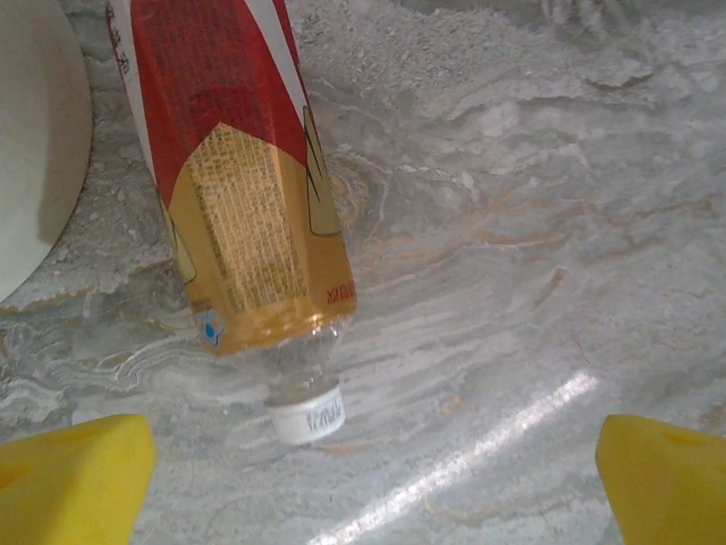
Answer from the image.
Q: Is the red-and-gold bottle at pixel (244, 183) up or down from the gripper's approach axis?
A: Shift up.
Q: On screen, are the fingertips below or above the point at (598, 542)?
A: In the image, the fingertips are above the point at (598, 542).
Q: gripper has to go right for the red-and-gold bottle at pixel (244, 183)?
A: nope
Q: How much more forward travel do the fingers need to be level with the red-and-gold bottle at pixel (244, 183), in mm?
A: Looks like 84 millimetres.
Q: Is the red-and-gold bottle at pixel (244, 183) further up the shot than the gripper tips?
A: Yep.
